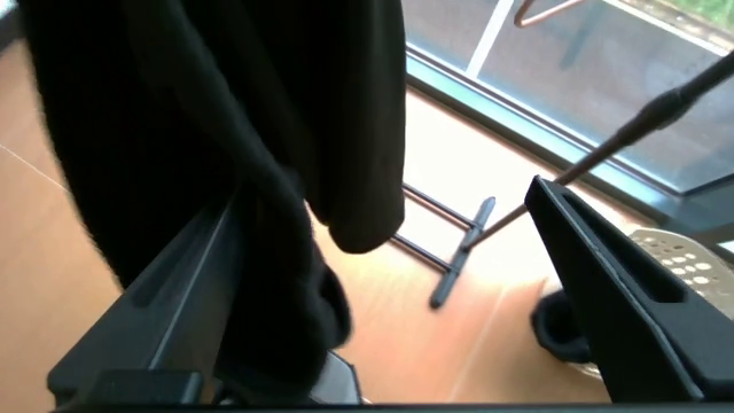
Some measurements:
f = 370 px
Operator: I'd like to know the distance between the surface at column 369, row 379 and the surface at column 554, row 138. Reply in plain English.
Robot: The 3D distance between the surface at column 369, row 379 and the surface at column 554, row 138 comes to 100.7 cm.
Operator: I'd like to know the distance between the surface at column 430, row 171 and the surface at column 29, row 133. Reply in plain English.
Robot: The 3D distance between the surface at column 430, row 171 and the surface at column 29, row 133 comes to 140.1 cm.
Operator: I'd like to know the distance between the surface at column 489, row 298 and the surface at column 705, row 188. Reply in plain English.
Robot: The 3D distance between the surface at column 489, row 298 and the surface at column 705, row 188 comes to 74.5 cm.
Operator: Please compare the surface at column 430, row 171 and the surface at column 369, row 379 and say which is nearer to the camera. Reply in plain English.
Robot: Looking at the surface at column 430, row 171 and the surface at column 369, row 379, what sits nearer the lens is the surface at column 369, row 379.
